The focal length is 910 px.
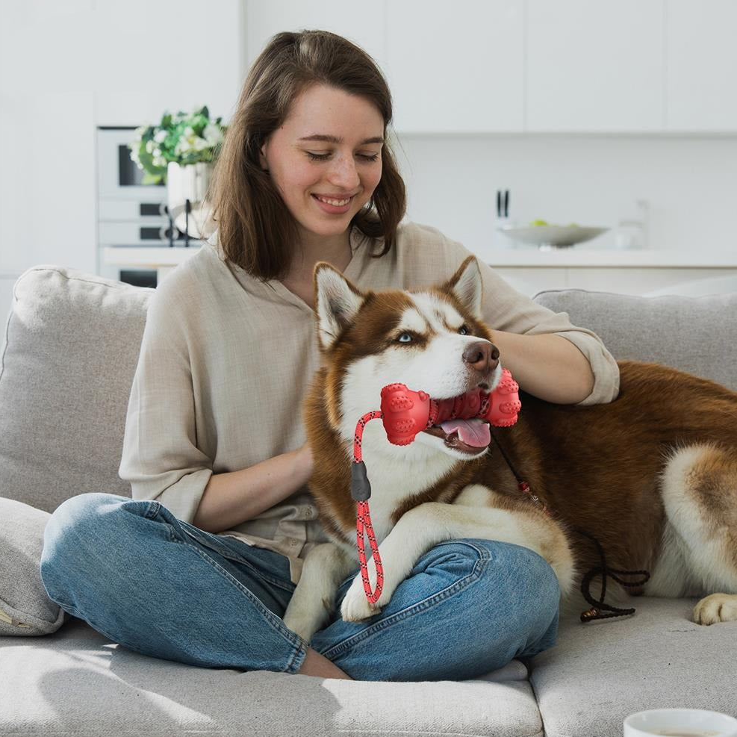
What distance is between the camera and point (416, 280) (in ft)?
6.19

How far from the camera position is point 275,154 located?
1753mm

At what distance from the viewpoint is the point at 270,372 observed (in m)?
1.76

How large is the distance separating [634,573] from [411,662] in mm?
530

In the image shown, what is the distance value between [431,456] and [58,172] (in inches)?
186

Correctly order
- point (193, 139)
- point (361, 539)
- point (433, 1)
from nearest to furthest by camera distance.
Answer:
point (361, 539) < point (193, 139) < point (433, 1)

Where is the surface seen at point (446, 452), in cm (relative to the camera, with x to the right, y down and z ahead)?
(12, 13, 140)

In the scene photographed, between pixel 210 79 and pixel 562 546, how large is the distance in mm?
4647

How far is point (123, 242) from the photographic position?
219 inches

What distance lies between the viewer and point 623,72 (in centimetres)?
550

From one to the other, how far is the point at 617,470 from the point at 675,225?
4.59 meters

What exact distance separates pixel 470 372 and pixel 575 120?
469cm

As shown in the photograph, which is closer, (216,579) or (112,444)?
(216,579)

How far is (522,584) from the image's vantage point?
53.8 inches

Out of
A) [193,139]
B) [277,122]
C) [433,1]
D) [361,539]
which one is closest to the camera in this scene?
[361,539]

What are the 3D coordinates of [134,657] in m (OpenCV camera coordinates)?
(-0.37, 0.46, 1.43)

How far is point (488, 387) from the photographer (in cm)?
134

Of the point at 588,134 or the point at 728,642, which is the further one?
the point at 588,134

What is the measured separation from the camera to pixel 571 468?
1700 mm

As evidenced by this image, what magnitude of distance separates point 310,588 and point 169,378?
0.47m

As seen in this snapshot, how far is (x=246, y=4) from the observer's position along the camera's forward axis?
18.3 feet

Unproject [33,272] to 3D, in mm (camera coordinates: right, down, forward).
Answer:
(-766, -218, 2072)

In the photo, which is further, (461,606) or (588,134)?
(588,134)
